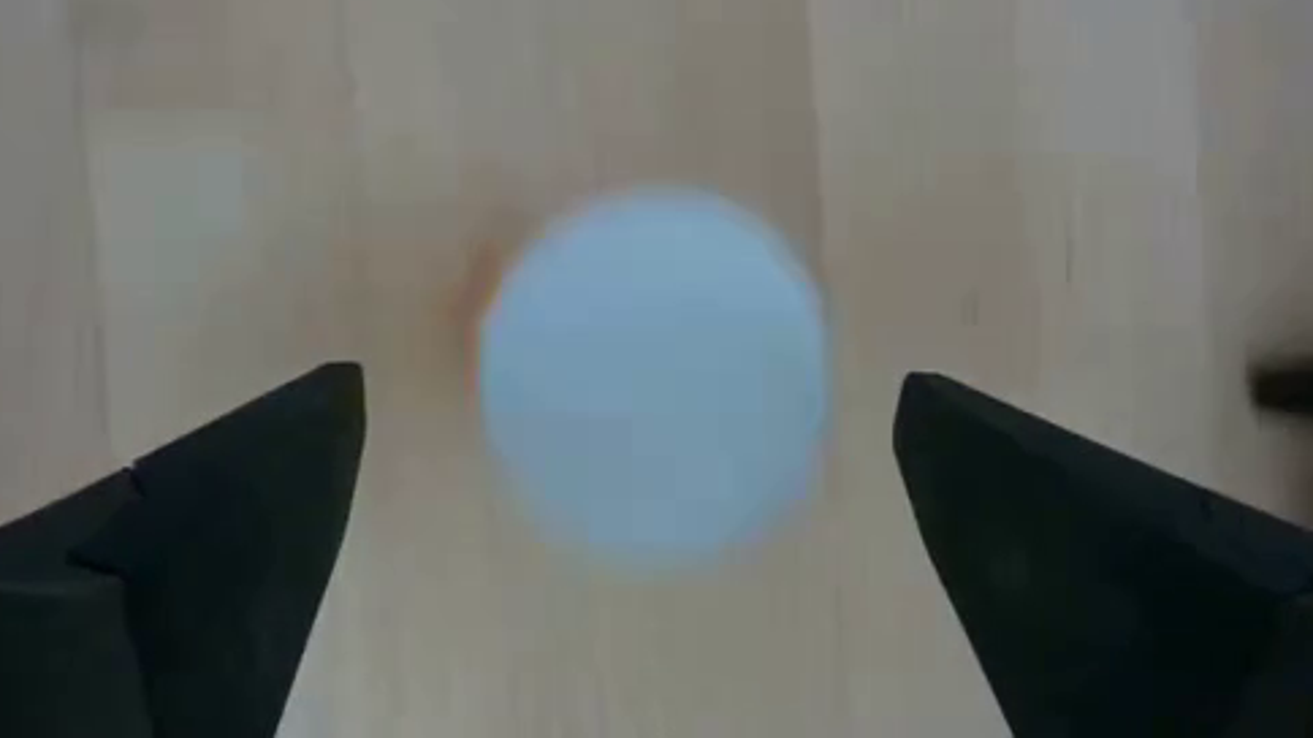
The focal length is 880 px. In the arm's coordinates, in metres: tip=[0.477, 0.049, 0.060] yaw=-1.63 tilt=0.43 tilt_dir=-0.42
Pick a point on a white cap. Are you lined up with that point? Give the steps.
White cap: at (655, 373)
Going straight down, the gripper lands at: (634, 410)
Error right in the picture: about 0.002 m
Error up in the picture: about 0.005 m
Picture right, in the arm's axes = (cos(yaw), sin(yaw)) = (cos(-1.63), sin(-1.63)) = (-0.059, -0.998)
Picture up, in the arm's axes = (-sin(yaw), cos(yaw)) = (0.998, -0.059)
Move = error right * picture right + error up * picture up = 0.002 * (-0.059, -0.998) + 0.005 * (0.998, -0.059) = (0.005, -0.002) m
Target = tip + move = (0.477, 0.049) + (0.005, -0.002) = (0.482, 0.047) m
Distance to move = sqrt(0.005^2 + (-0.002)^2) = 0.005 m
Lined up (within 0.02 m)? 0.005 < 0.02, so yes
